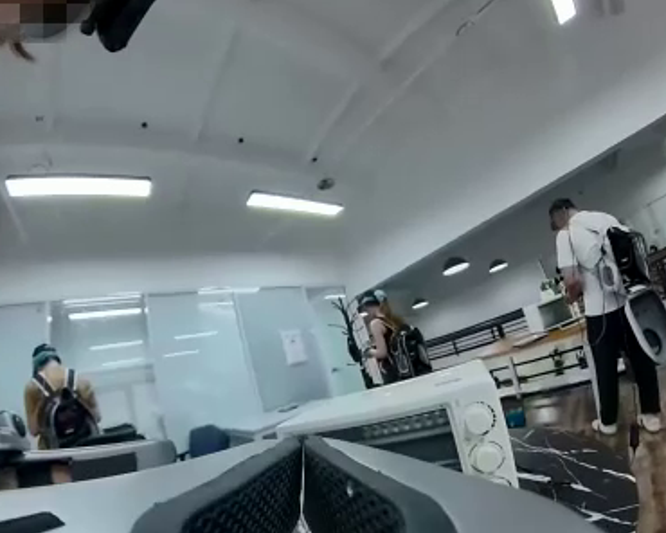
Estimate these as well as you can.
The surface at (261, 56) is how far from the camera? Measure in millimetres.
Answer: 2191 millimetres
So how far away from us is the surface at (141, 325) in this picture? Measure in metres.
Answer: 2.545 metres
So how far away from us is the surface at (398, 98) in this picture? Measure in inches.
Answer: 116.9 inches
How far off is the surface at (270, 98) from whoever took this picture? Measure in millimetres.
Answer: 2639 millimetres
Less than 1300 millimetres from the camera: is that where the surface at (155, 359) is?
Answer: No
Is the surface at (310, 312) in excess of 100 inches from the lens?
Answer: Yes
